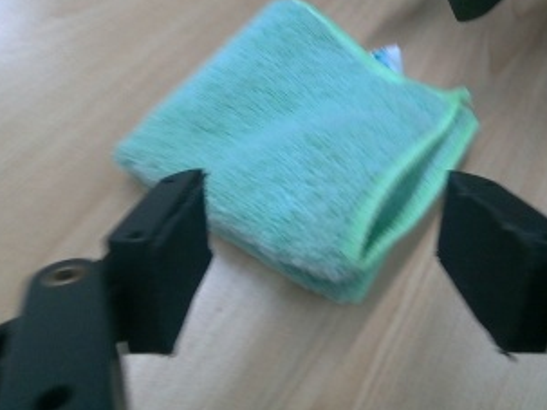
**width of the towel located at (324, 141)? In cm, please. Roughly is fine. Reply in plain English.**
Side to side, the width of the towel located at (324, 141) is about 13 cm.

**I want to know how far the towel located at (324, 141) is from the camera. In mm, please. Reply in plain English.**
The camera is separated from the towel located at (324, 141) by 188 mm.

